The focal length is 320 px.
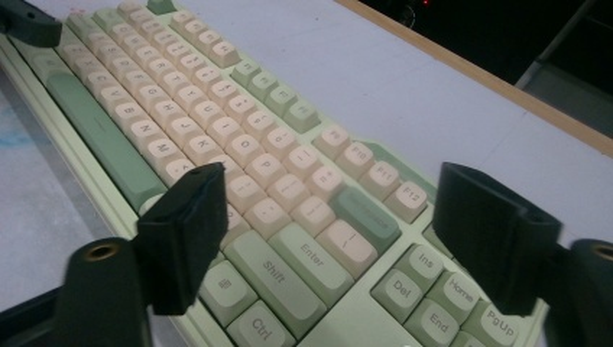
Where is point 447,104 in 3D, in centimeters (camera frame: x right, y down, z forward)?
(14.5, -7.0, 32.0)

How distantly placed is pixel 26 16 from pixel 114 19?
69mm

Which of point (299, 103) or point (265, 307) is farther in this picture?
point (299, 103)

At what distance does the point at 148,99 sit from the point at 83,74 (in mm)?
50

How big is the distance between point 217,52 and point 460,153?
215mm

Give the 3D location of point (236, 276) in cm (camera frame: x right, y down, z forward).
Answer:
(-2.9, 4.4, 13.2)

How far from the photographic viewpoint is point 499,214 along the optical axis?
0.075 m

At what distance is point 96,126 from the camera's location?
0.566ft

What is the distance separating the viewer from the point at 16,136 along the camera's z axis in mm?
192

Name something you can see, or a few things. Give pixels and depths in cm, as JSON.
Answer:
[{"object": "keyboard", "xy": [181, 109], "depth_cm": 19.4}]

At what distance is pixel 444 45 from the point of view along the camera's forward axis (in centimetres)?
169.5

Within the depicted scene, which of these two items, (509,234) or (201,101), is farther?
(201,101)

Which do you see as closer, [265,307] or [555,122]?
[265,307]

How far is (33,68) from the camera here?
0.200 meters

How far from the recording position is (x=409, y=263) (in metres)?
0.147

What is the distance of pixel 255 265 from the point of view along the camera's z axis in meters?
0.136

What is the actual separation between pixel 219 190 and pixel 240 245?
5.5 cm

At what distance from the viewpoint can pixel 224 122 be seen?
0.190 m
